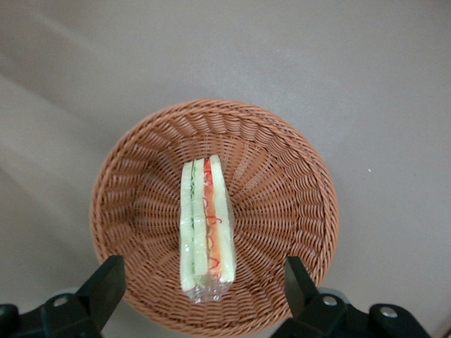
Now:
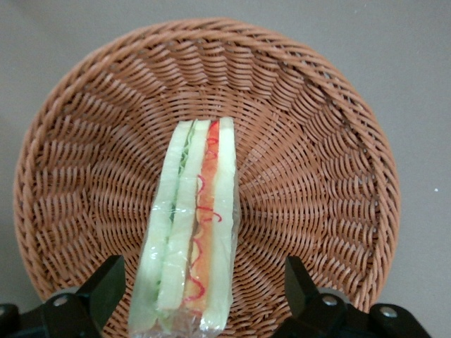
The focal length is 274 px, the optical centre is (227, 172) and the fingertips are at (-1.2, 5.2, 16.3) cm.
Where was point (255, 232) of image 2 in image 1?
[249, 224]
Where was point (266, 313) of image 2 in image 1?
[269, 278]
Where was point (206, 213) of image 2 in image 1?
[212, 219]
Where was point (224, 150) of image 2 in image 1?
[216, 177]
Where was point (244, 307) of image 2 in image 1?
[254, 277]
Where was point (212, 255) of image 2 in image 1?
[220, 243]
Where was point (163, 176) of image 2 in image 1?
[182, 202]
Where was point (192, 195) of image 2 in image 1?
[202, 210]
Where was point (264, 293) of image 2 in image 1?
[266, 265]
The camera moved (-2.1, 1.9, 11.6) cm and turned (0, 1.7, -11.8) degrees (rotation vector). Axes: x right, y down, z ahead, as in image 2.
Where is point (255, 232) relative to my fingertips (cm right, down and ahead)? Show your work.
Match in image 1: (249, 224)
Lens distortion: small
Without the rotation = (249, 224) rotated by (0, -1.7, 11.8) degrees = (230, 226)
Disparity in x = 230 - 255 = -25 px
Pixels from centre = 230 - 227 = 3 px
Depth = (focal length · move right - pixels from centre · move ahead) / disparity = (274 · (-2.1) - 3 · 11.6) / (-25) = (-575.4 - 34.8) / (-25) = -610.2 / (-25) = 24.4 cm
Right of the camera = (x - centre x) · depth / focal length = (255 - 227) · 24.4 / 274 = 2.5 cm
Down from the camera = (y - centre y) · depth / focal length = (232 - 172) · 24.4 / 274 = 5.3 cm
From the fingertips = (right, down, depth) - fingertips = (2.5, 5.3, 24.4) - (-1.2, 5.2, 16.3) = (3.7, 0.1, 8.1) cm
Between the fingers? no
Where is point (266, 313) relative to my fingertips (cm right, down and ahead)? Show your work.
Match in image 1: (269, 278)
Lens distortion: small
Without the rotation = (269, 278) rotated by (0, -1.7, 11.8) degrees = (238, 283)
Disparity in y = 283 - 313 = -30 px
Pixels from centre = 283 - 172 = 111 px
Depth = (focal length · move down - pixels from centre · move ahead) / disparity = (274 · 1.9 - 111 · 11.6) / (-30) = (520.6 - 1287.6) / (-30) = -767 / (-30) = 25.6 cm
Right of the camera = (x - centre x) · depth / focal length = (266 - 227) · 25.6 / 274 = 3.6 cm
Down from the camera = (y - centre y) · depth / focal length = (313 - 172) · 25.6 / 274 = 13.2 cm
From the fingertips = (right, down, depth) - fingertips = (3.6, 13.2, 25.6) - (-1.2, 5.2, 16.3) = (4.8, 8.0, 9.3) cm
Between the fingers? no
